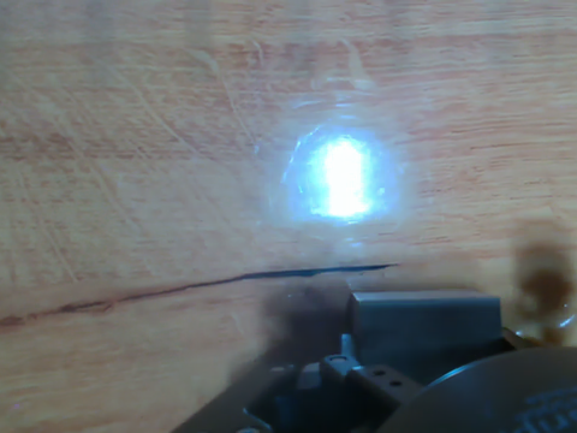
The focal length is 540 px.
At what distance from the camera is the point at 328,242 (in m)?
0.24

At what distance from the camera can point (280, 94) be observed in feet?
0.81

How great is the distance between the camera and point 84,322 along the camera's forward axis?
247 millimetres

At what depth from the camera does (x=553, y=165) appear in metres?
0.24

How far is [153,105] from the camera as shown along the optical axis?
249 mm

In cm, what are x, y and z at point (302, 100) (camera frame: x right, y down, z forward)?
(0.6, -5.2, 24.6)

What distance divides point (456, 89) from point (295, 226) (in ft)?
0.32

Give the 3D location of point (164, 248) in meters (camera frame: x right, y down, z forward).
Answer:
(-0.055, 0.014, 0.247)

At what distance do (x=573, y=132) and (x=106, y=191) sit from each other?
0.21m

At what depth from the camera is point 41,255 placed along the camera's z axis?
9.81 inches

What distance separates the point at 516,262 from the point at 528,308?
0.02 meters

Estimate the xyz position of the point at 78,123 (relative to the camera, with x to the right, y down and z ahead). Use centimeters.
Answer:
(-9.3, -4.1, 25.0)

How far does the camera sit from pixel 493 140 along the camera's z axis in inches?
9.51

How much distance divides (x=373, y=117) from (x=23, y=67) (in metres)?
0.16

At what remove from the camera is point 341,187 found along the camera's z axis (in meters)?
0.24

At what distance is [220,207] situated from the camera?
0.807 ft

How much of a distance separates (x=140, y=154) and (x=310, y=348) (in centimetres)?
11.5

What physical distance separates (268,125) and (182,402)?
12.8 cm
